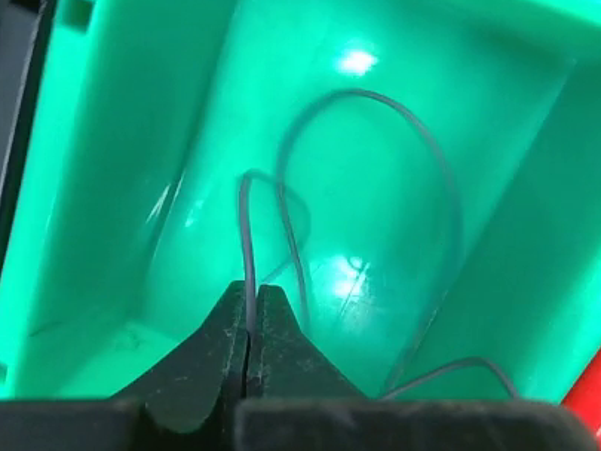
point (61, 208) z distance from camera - 12.6 centimetres
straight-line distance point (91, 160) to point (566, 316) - 10.4 centimetres
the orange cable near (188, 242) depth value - No orange cable in this image
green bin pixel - (119, 132)
